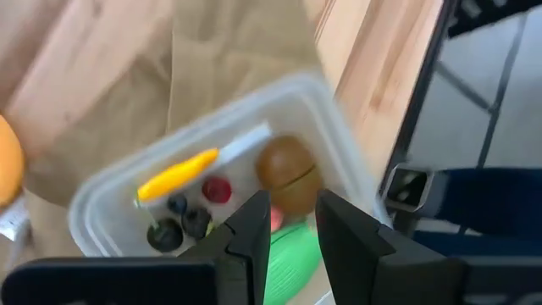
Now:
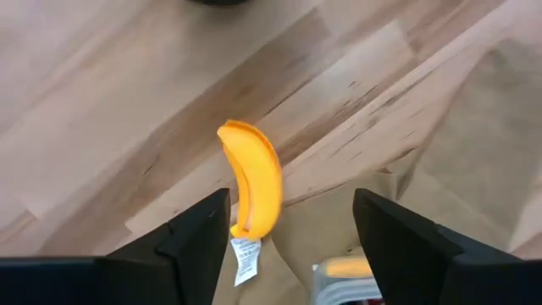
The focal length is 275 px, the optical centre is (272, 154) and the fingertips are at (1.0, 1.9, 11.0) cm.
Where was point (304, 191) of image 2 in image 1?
[61, 122]
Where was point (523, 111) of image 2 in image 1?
out of view
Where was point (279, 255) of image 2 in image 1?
[45, 201]
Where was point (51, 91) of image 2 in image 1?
out of view
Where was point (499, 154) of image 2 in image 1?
out of view
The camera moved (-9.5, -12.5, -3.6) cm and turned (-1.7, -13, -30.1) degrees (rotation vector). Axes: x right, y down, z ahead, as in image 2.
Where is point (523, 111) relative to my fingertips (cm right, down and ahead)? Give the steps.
Same point in image 1: out of view, so can't triangulate
Depth: about 24.7 cm
Right of the camera: about 22.8 cm
Down from the camera: about -4.0 cm
From the fingertips = (right, down, depth) - fingertips = (22.8, -4.0, 24.7) - (1.0, 1.9, 11.0) = (21.8, -5.9, 13.7) cm
Is that point where the fingertips would close? no
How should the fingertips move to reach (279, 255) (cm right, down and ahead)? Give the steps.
Same point in image 1: (45, 201)
Lens distortion: small
Without the rotation = (45, 201) rotated by (1.7, 13, 30.1) degrees = (140, 98)
Disparity in y = 98 - 255 = -157 px
Pixels from centre = 98 - 154 = -56 px
Depth = (focal length * move down - pixels from centre * move ahead) / disparity = (275 * (-12.5) - (-56) * (-3.6)) / (-157) = (-3437.5 - 201.6) / (-157) = -3639.1 / (-157) = 23.2 cm
Right of the camera = (x - centre x) * depth / focal length = (279 - 272) * 23.2 / 275 = 0.6 cm
Down from the camera = (y - centre y) * depth / focal length = (255 - 154) * 23.2 / 275 = 8.5 cm
From the fingertips = (right, down, depth) - fingertips = (0.6, 8.5, 23.2) - (1.0, 1.9, 11.0) = (-0.4, 6.6, 12.2) cm
Is that point where the fingertips would close? no
